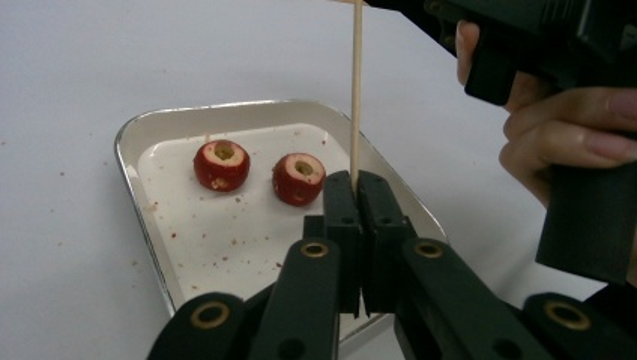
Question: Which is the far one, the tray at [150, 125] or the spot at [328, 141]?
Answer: The spot at [328, 141].

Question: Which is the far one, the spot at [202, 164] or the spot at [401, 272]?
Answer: The spot at [202, 164].

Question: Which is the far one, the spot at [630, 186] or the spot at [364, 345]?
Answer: The spot at [364, 345].

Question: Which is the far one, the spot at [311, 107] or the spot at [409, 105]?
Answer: The spot at [409, 105].

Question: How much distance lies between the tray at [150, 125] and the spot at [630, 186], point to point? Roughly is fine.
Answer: 209mm.

